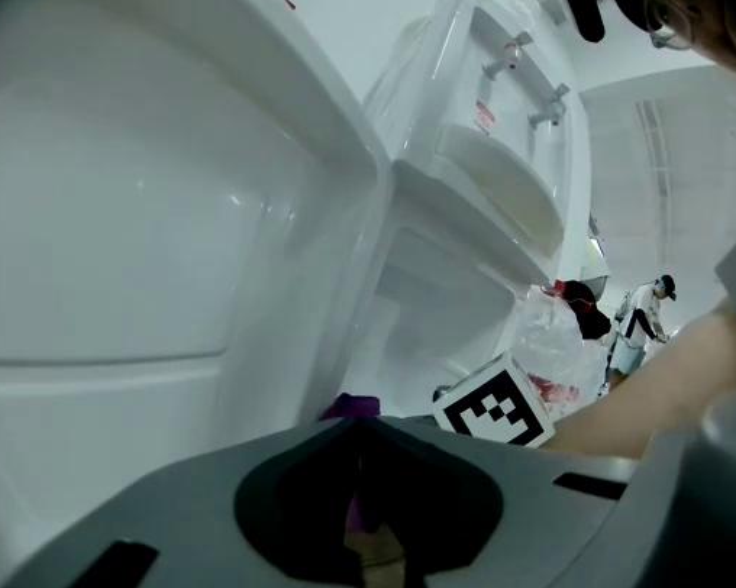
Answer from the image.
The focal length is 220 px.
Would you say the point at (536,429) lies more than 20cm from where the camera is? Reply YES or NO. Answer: NO
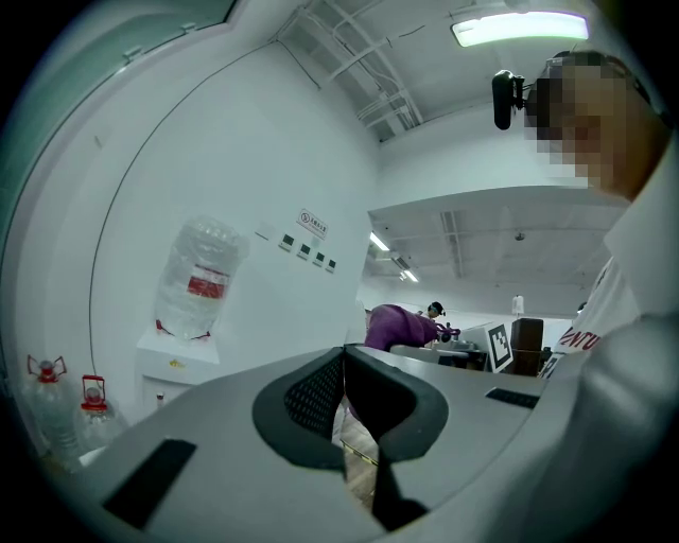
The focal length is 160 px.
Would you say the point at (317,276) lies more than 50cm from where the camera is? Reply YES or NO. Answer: YES
